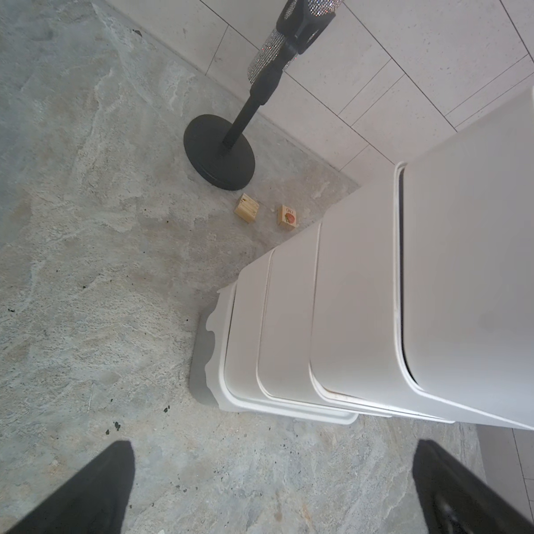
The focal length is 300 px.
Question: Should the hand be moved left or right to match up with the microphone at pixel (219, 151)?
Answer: Left, that's it.

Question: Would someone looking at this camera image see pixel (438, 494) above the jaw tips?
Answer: No.

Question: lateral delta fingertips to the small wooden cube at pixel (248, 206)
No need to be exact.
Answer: Maybe 4 centimetres to the left.

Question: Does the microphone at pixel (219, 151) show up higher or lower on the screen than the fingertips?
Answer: In the picture, the microphone at pixel (219, 151) appears higher than the fingertips.

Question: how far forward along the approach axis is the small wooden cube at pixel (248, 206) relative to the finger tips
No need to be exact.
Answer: 37 centimetres in the pointing direction.

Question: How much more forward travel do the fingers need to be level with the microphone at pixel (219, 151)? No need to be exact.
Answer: 40 centimetres along the approach axis.

